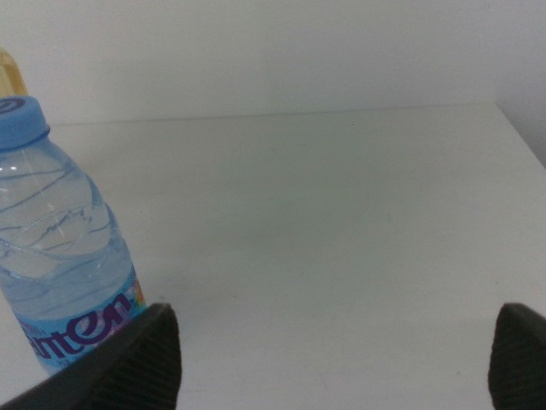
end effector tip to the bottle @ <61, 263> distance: 18.2 centimeters
